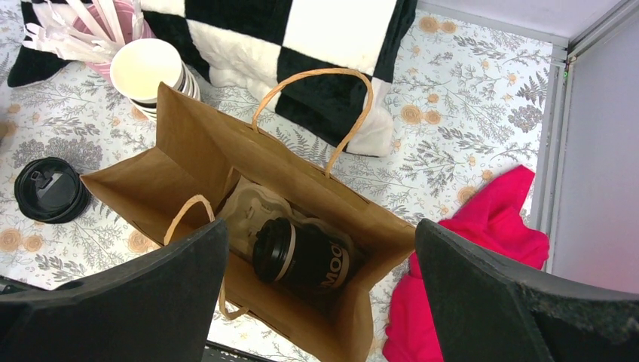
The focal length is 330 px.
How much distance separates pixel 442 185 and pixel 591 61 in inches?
15.80

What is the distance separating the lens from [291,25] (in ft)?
1.525

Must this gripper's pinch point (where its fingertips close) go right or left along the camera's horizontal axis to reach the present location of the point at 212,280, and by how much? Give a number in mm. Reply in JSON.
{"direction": "left", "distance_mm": 42}

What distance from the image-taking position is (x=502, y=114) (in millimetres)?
613

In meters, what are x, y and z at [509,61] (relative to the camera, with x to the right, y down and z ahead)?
(0.369, -0.244, 0.640)

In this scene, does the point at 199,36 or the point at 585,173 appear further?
the point at 585,173

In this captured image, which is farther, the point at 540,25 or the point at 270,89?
the point at 540,25

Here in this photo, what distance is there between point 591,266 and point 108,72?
79.0 centimetres

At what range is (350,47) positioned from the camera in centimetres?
47.8

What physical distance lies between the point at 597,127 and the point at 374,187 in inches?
16.19

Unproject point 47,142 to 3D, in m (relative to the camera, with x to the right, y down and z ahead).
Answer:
(-0.495, -0.075, 0.578)

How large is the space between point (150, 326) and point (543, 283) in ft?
0.314

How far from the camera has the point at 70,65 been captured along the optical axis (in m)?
0.613

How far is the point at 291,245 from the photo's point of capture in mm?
424

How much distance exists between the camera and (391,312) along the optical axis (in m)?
0.519

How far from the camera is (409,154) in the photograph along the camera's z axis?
0.590 meters

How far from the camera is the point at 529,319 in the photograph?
0.067 m

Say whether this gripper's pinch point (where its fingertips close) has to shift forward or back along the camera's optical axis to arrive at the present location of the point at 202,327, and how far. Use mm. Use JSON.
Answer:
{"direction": "back", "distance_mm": 32}

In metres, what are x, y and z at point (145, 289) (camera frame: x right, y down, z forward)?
(-0.044, 0.026, 0.080)

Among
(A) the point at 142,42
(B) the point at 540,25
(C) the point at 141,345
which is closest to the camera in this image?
(C) the point at 141,345

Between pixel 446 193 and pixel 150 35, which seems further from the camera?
pixel 446 193

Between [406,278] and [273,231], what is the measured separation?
23.3 centimetres

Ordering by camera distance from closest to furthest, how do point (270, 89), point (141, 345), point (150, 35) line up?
point (141, 345) < point (150, 35) < point (270, 89)

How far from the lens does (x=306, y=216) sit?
1.674 ft

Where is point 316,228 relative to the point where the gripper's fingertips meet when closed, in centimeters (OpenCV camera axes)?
(-0.8, 4.6, 33.7)

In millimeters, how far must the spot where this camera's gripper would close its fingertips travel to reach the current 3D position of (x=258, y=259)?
320

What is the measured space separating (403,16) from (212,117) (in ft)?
1.210
